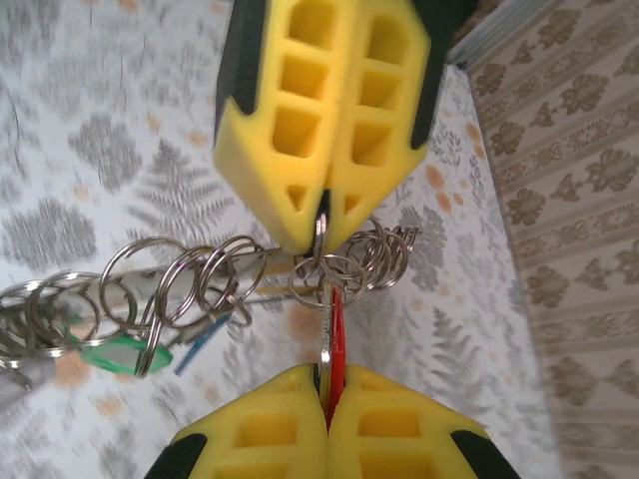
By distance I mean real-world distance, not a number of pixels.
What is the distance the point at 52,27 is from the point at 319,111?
39.9 cm

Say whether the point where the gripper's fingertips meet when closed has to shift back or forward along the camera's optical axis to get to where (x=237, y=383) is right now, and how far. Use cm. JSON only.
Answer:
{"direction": "forward", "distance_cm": 24.2}

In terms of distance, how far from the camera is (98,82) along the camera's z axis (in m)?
0.360

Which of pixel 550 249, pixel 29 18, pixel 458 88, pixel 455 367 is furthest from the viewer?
pixel 458 88

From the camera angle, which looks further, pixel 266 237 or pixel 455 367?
pixel 455 367

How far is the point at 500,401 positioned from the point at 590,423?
153 mm

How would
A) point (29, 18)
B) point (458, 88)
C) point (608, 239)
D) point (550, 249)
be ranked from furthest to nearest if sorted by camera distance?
point (458, 88)
point (550, 249)
point (608, 239)
point (29, 18)

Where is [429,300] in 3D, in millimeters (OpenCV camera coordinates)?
(137, 78, 495)

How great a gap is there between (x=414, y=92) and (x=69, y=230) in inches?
12.14

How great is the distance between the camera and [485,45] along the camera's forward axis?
2.538 feet

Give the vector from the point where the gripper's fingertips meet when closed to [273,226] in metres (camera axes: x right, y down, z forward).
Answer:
(-0.014, -0.039, 0.007)

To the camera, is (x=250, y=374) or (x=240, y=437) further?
(x=250, y=374)

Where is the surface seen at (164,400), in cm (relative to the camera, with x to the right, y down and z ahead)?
(-12.3, 12.6, 30.1)

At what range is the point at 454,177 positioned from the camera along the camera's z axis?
621 mm

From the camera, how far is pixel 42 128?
0.320 meters

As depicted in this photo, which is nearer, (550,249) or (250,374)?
(250,374)

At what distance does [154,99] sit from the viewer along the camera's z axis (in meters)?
0.385

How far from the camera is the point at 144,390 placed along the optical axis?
296 mm

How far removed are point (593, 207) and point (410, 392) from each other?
2.097ft

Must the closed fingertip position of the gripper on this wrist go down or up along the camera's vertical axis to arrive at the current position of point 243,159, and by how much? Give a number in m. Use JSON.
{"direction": "up", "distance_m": 0.054}

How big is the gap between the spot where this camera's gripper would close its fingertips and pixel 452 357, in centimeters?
43.7

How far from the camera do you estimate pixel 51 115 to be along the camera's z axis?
32.8cm

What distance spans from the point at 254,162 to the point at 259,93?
0.57 inches

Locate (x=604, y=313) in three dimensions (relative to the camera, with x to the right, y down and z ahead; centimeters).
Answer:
(39.8, 10.5, 54.4)

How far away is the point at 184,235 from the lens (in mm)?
355

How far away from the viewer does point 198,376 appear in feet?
1.050

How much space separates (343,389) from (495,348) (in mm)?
526
